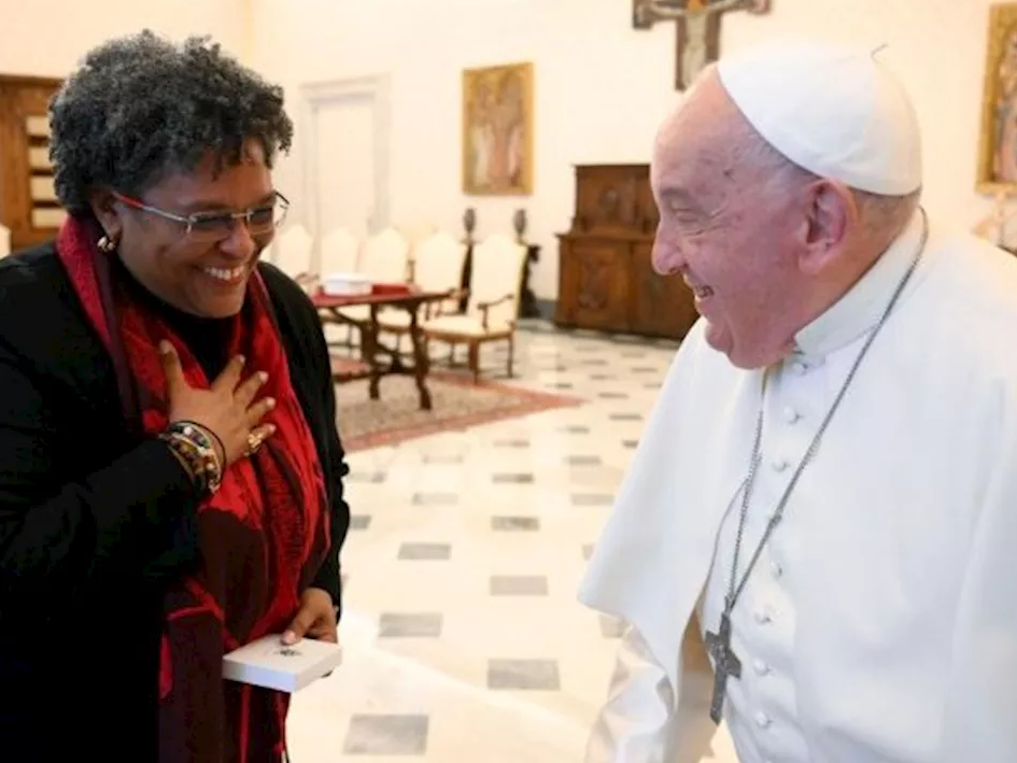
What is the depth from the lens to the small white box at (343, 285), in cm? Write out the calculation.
Edges: (321, 284), (372, 284)
Physical span parallel to the image plane ≈ 33.5 cm
Apparent span = 372 - 321 = 51 px
Focal length ≈ 1040 px
Depth = focal length · physical span / apparent span = 1040 · 33.5 / 51 = 683.1 cm
